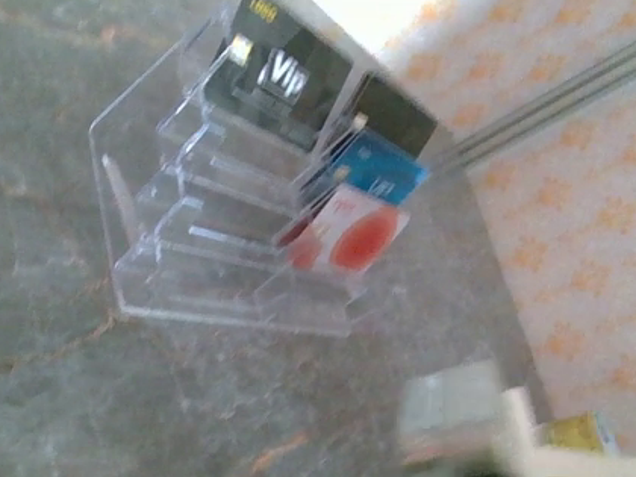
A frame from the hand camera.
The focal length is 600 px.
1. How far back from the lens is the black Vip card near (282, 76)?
Roughly 28.9 cm.
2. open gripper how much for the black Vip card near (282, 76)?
Roughly 5.2 cm.
